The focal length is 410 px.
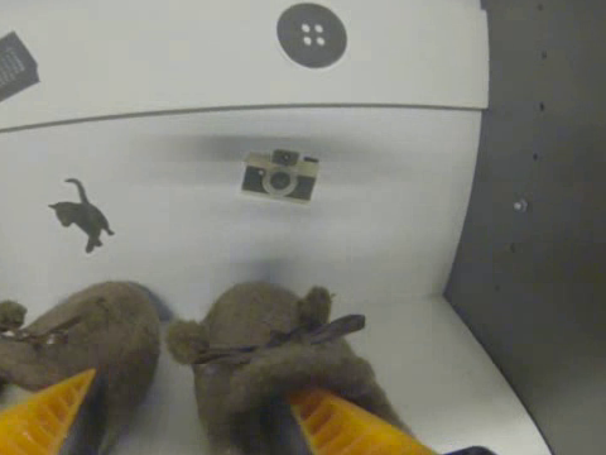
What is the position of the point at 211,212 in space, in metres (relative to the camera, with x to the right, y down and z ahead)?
(-0.053, -0.010, 0.232)

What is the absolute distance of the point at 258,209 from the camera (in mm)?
238

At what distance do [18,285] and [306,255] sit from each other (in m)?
0.198

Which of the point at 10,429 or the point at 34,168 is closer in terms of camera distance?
the point at 10,429

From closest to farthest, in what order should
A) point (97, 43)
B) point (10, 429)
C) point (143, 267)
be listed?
point (10, 429) → point (97, 43) → point (143, 267)

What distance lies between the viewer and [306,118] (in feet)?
0.721

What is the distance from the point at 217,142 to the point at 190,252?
80 millimetres

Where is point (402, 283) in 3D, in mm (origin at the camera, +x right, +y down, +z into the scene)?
(76, 47, 296)

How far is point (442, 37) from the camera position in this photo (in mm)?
214

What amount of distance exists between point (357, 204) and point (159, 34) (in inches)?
6.30

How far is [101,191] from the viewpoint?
211 mm

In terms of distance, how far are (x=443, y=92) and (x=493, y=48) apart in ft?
0.181

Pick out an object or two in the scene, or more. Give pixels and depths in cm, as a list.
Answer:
- white shelf (206,67): 19.2 cm
- back wall (182,199): 22.4 cm

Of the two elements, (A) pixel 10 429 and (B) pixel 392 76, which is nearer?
(A) pixel 10 429

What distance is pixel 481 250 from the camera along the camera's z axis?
268mm

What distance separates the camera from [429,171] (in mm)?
256

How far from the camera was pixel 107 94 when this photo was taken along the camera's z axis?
18.4 centimetres

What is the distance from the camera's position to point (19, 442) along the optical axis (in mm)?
78
